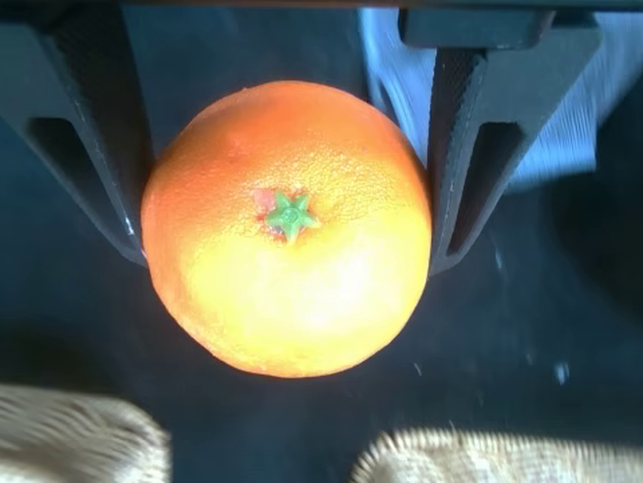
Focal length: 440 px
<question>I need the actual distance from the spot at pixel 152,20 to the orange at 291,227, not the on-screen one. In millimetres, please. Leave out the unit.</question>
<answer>164</answer>
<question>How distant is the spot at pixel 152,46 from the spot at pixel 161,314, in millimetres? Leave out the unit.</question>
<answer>122</answer>
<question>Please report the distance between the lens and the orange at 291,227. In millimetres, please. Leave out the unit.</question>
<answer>91</answer>
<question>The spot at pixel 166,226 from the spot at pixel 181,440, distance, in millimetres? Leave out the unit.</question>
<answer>124</answer>
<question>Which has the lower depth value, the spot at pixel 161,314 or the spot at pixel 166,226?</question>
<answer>spot at pixel 166,226</answer>
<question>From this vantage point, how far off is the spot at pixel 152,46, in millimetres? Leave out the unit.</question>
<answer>198</answer>
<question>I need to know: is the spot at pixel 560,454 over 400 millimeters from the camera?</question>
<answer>No</answer>
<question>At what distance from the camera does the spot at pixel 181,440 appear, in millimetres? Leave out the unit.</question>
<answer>183</answer>
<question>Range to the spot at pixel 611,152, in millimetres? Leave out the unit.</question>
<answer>200</answer>
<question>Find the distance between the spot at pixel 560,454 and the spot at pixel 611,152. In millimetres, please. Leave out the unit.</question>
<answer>137</answer>
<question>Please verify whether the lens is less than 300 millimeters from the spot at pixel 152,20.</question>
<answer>Yes</answer>
